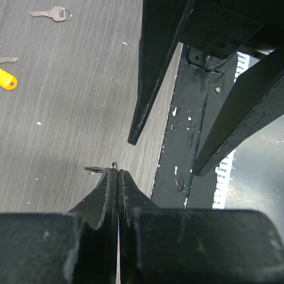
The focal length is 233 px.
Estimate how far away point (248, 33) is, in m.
0.12
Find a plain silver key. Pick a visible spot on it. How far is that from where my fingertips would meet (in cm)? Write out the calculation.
Where the fingertips would meet: at (117, 171), depth ≈ 14.9 cm
Plain silver key: at (50, 13), depth ≈ 35.1 cm
Ahead = object depth − fingertip depth = 35.1 − 14.9 = 20.2 cm
Right of the fingertips ≈ -10.5 cm
Down from the fingertips ≈ -21.6 cm
Straight-line distance = √(ahead² + right² + down²) = √(20.2² + (-10.5)² + (-21.6)²) = 31.4 cm
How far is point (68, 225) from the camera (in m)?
0.03
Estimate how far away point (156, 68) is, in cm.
11.7
